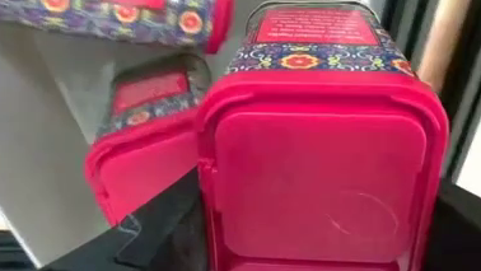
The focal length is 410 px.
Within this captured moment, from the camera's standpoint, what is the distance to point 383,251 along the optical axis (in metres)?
0.083

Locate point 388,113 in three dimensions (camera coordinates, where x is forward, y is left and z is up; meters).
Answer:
(0.071, -0.026, 0.004)

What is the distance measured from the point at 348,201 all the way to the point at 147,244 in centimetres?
3.7

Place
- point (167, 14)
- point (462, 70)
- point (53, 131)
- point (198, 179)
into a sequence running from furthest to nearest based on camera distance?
1. point (462, 70)
2. point (53, 131)
3. point (167, 14)
4. point (198, 179)

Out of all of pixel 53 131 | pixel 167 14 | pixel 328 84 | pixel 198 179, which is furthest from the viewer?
pixel 53 131

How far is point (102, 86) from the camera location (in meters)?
0.211

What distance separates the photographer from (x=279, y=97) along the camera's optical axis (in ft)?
0.242

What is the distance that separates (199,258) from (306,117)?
0.122ft

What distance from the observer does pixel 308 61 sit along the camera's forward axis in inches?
3.31

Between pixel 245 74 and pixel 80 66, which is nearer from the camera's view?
pixel 245 74

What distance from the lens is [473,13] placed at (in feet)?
0.734

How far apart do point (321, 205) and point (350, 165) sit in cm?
1.0

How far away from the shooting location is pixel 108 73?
0.207m

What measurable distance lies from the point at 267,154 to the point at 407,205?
29mm

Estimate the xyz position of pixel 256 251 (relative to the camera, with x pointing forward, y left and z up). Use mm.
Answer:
(87, -3, -24)

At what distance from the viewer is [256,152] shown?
0.250 feet

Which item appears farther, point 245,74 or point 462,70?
point 462,70

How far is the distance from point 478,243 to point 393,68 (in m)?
0.035

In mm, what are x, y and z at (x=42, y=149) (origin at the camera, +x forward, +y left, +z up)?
(195, 89, -6)

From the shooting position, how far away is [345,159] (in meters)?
0.075

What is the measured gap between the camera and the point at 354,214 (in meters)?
0.080

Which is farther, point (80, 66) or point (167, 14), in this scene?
point (80, 66)

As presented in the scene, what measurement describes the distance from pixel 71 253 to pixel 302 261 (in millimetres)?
45
